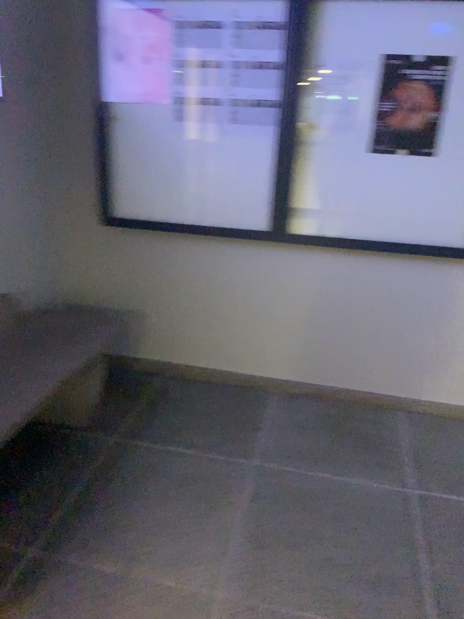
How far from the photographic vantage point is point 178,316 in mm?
2898

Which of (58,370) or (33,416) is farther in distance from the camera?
(33,416)

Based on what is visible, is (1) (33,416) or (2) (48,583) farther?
(1) (33,416)

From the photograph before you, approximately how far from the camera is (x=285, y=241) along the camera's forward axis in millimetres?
2625

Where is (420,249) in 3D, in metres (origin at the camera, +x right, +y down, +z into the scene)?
(0.93, -0.26, 2.50)

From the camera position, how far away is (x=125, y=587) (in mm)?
1676

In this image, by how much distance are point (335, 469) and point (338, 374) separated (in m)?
0.65

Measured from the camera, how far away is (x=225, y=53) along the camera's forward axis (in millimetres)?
2383

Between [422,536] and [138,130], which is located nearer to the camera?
[422,536]

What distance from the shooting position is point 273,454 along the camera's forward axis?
2.37 meters

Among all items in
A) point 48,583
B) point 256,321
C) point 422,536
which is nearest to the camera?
point 48,583

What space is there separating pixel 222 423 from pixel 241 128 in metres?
1.47

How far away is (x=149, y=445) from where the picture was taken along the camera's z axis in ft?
7.86

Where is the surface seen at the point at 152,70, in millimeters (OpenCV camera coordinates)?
(-381, -1124, 2475)

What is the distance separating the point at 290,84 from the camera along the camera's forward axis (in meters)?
2.37

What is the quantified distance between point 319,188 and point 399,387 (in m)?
1.15

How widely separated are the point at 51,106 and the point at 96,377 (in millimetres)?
1450

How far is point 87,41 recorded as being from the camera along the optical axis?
8.19 ft

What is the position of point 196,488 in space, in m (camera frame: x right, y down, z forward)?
(-0.15, 0.77, 2.13)

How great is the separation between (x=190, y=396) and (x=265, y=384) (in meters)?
0.43

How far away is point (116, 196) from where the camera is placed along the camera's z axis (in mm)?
2732

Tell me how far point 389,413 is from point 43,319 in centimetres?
189

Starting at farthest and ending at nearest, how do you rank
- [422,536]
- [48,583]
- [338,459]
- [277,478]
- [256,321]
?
[256,321], [338,459], [277,478], [422,536], [48,583]
